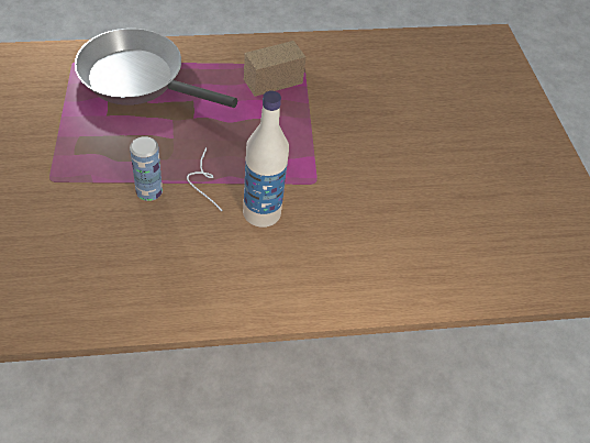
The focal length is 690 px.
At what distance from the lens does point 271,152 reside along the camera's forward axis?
1201 millimetres

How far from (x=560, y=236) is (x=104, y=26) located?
197.4 cm

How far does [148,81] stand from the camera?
1576 mm

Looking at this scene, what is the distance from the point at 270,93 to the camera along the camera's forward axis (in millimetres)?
1146

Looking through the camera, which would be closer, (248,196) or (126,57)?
(248,196)

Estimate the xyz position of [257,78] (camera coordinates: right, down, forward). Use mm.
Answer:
(-84, -317, 1542)

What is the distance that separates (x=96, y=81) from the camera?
156.1 centimetres

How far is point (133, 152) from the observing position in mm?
1265

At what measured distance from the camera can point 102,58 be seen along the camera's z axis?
161.1 cm

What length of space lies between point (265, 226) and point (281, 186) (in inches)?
4.28

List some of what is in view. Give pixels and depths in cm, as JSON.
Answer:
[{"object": "can", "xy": [146, 168], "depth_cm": 128.8}, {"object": "box", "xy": [274, 67], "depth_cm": 154.0}, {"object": "pan", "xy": [135, 68], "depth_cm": 160.0}, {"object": "bottle", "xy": [266, 166], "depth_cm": 121.8}]

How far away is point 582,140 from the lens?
2.52 metres

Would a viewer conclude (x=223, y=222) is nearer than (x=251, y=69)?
Yes

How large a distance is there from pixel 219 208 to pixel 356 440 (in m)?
0.77

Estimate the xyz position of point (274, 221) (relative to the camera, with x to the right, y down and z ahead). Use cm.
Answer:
(-4.1, 0.0, 135.4)

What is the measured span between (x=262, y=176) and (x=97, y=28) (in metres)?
1.75

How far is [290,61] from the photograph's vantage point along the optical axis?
5.081ft

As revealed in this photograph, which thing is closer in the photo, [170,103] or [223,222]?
[223,222]
